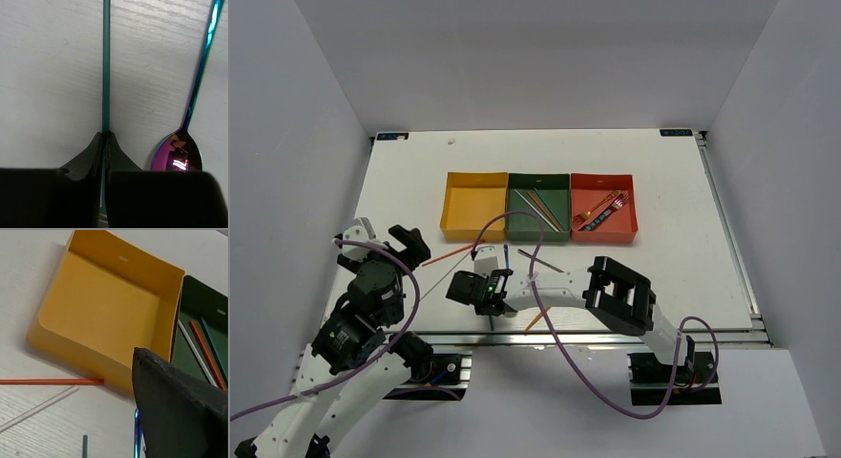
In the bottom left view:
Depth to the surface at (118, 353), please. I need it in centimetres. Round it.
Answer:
51 cm.
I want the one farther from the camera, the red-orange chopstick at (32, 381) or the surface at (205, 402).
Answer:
The red-orange chopstick at (32, 381).
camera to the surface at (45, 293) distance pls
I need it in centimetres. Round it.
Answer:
49 cm.
